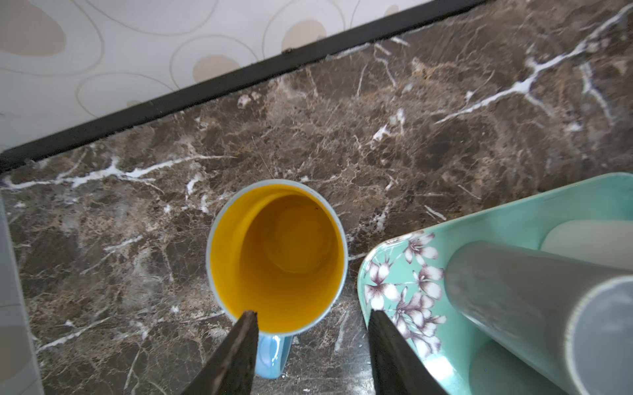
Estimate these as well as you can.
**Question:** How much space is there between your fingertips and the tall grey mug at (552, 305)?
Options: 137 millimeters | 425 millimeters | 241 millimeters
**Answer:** 137 millimeters

